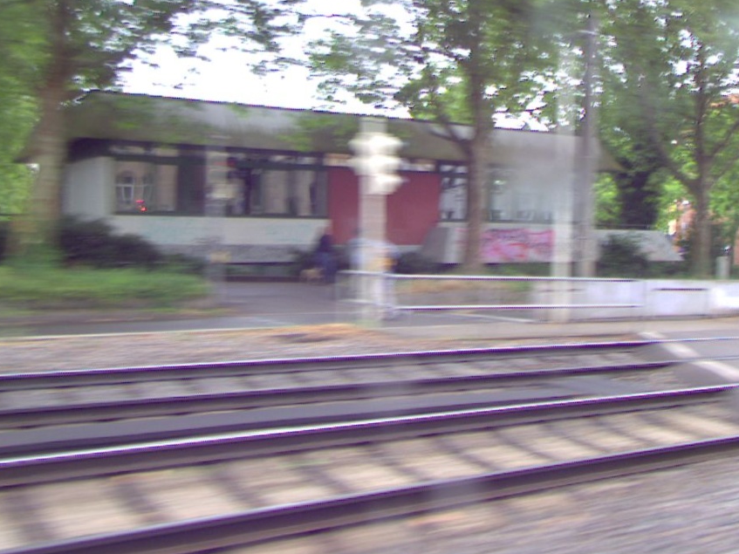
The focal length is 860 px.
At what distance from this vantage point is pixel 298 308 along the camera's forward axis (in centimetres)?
1543

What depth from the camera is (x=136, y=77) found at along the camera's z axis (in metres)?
23.5

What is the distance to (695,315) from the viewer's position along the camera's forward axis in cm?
1625

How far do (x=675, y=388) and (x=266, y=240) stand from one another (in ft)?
67.1

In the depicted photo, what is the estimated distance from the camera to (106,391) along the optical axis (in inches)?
294

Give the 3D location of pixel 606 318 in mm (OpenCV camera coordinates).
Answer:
(4066, 693, 14700)

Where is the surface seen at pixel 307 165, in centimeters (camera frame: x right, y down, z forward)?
(-215, -373, 2993)

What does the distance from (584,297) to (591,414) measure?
950 cm

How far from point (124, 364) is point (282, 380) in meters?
1.78

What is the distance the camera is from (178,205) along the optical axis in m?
26.8

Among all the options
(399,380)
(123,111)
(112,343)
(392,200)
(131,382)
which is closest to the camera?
(131,382)

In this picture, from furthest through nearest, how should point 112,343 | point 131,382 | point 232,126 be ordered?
point 232,126 > point 112,343 > point 131,382

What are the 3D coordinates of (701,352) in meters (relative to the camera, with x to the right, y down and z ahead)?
(4.21, 0.91, 10.84)

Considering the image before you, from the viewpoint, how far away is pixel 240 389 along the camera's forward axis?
7.11 m

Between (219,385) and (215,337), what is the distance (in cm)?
272

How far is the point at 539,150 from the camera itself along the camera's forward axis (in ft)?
109

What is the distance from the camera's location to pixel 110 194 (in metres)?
25.8

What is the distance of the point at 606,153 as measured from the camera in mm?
34898

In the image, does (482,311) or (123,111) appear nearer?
(482,311)

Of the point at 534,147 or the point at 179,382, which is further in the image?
the point at 534,147

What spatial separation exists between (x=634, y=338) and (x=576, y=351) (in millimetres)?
1862

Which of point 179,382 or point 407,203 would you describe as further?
point 407,203

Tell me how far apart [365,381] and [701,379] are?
152 inches
